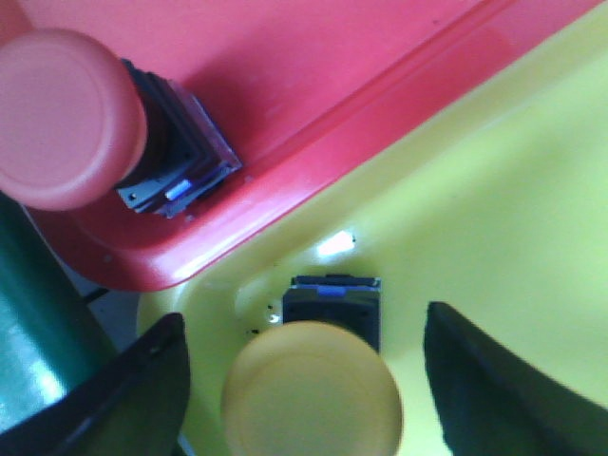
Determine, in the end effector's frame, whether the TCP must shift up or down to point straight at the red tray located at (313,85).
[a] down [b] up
b
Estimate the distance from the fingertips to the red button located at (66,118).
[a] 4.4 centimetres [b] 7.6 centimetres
b
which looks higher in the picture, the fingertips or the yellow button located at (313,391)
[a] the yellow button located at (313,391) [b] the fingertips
b
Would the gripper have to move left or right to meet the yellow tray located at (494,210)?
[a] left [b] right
b
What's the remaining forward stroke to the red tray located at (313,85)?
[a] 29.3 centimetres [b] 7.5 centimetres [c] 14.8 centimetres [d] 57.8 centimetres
b
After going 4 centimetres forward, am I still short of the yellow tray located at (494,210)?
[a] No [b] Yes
b
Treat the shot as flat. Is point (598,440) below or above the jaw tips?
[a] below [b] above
a
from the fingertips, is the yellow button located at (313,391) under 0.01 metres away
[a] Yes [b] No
b
